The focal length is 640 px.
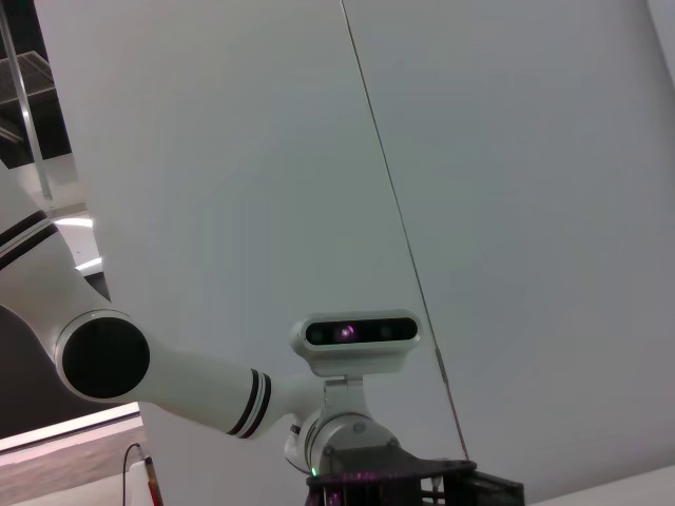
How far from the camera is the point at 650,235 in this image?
0.813m

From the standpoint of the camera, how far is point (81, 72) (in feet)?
2.723

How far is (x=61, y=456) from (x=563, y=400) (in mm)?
2628

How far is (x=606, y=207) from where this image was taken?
81.6cm

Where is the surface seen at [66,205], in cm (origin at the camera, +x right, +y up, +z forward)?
(-146.5, 26.3, 340.1)

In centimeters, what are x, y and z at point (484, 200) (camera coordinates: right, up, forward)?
(18.0, 6.9, 82.2)

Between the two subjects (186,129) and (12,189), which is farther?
(186,129)

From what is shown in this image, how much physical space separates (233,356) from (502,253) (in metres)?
0.369

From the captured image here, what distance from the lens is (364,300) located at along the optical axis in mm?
822

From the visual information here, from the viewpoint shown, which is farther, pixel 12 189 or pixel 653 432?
pixel 653 432

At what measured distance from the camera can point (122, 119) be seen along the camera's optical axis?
2.715 ft

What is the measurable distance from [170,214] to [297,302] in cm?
19.9

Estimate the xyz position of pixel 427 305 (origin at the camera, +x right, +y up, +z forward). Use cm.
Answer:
(10.7, -6.5, 82.1)

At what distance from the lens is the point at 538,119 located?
820mm

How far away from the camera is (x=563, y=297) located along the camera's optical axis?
2.684 feet

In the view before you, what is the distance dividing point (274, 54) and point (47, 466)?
8.585ft

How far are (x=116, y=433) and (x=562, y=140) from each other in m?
2.582

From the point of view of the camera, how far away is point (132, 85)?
2.721ft

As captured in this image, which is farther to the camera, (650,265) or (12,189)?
(650,265)

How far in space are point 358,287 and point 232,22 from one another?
1.246 ft

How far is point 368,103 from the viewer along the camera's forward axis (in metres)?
0.827
